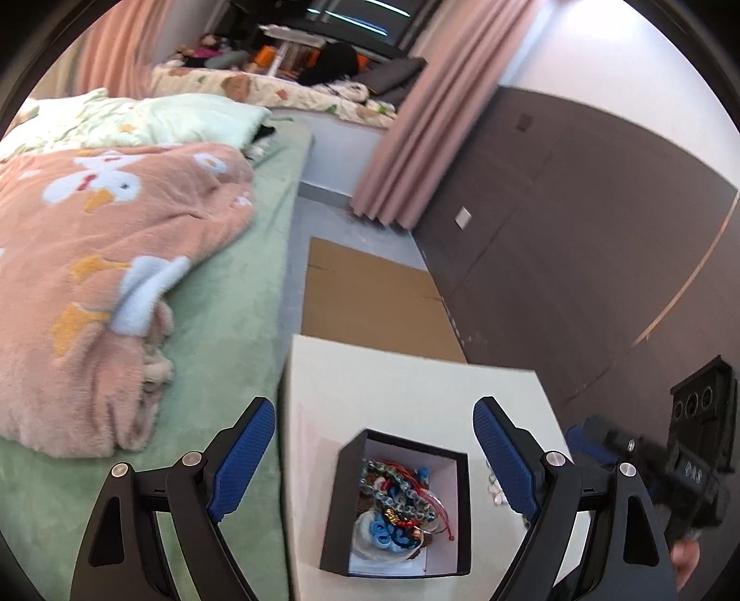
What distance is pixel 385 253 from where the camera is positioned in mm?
1503

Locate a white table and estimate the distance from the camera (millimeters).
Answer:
(416,388), 341 millimeters

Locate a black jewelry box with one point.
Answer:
[397,506]

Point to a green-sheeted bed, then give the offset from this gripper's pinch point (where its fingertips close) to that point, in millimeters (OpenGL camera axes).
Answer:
[222, 361], offset (-149, -5, -124)

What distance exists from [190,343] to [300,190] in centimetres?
154.7

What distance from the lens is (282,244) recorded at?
44.9 centimetres

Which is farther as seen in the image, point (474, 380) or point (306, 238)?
point (306, 238)

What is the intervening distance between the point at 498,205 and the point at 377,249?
0.675 m

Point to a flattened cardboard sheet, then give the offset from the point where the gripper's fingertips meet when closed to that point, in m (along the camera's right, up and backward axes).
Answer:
(370, 296), offset (-0.008, 0.139, -1.053)

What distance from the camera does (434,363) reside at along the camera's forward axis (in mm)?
385

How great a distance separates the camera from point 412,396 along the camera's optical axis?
32.9 centimetres

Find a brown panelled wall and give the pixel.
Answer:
[577,208]

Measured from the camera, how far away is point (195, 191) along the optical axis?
0.360 metres

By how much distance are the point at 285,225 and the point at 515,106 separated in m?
1.389

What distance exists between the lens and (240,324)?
0.967 feet

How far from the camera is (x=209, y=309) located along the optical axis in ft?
0.940

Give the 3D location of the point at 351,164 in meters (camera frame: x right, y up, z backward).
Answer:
(-0.123, 0.911, -1.481)

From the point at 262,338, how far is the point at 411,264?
132.9 cm

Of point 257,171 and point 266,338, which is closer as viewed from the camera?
point 266,338

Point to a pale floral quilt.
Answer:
(138, 120)

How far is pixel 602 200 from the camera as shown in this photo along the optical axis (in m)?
0.636

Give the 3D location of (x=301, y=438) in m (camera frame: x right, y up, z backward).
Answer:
(-0.064, -0.106, -0.237)

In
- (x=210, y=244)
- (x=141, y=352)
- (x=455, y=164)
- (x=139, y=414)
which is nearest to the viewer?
(x=139, y=414)
